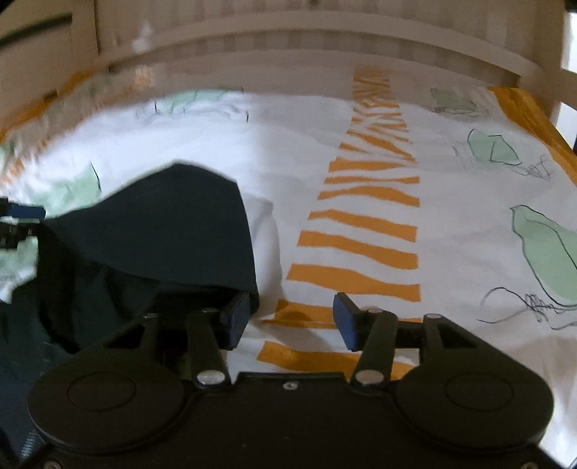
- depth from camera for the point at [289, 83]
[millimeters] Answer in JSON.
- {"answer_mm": 560}
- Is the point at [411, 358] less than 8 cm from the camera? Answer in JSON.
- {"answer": false}
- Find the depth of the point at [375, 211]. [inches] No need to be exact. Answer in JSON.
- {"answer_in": 9}
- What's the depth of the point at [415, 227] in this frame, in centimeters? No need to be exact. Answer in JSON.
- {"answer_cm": 21}
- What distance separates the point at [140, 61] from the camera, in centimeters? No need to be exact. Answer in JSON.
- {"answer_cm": 81}
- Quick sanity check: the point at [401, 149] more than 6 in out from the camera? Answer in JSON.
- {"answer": true}
